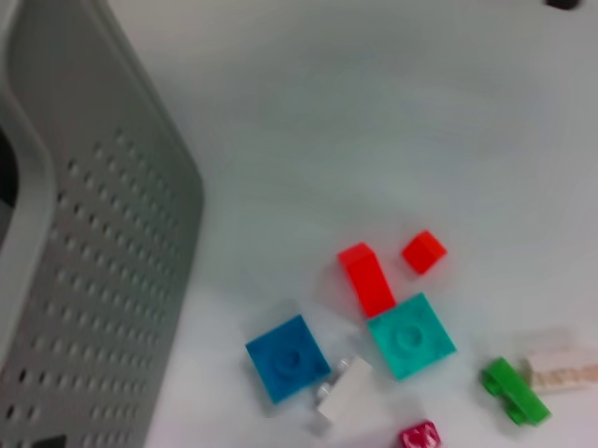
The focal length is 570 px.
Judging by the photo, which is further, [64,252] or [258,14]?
[258,14]

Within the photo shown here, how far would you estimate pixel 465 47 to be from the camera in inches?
13.27

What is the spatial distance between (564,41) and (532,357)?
0.608ft

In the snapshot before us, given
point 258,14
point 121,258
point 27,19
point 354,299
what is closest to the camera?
point 27,19

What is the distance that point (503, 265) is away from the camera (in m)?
0.30

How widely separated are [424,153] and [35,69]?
0.742ft

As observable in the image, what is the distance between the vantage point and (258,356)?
0.28m

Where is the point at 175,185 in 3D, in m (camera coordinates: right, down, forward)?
(-0.053, -0.019, 0.254)

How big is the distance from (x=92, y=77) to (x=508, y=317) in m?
0.22

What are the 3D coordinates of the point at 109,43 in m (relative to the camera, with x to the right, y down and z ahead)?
(-0.058, -0.058, 0.181)

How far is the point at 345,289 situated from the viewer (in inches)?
11.89

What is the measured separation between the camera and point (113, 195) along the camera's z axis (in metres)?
0.20

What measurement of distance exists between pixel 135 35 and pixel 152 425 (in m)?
0.24

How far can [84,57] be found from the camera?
16.6 cm

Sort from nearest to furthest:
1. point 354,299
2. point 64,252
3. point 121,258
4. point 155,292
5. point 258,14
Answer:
1. point 64,252
2. point 121,258
3. point 155,292
4. point 354,299
5. point 258,14

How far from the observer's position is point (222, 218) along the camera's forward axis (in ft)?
1.05

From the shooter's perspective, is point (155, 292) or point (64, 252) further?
point (155, 292)

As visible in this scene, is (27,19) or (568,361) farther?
(568,361)

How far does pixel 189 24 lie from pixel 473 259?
0.22 meters

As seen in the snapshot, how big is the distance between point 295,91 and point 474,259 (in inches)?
5.57

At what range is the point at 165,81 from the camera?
1.152 feet

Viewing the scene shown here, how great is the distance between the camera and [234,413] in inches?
11.37

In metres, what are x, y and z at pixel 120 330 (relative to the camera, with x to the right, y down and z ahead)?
(-0.067, 0.040, 0.222)
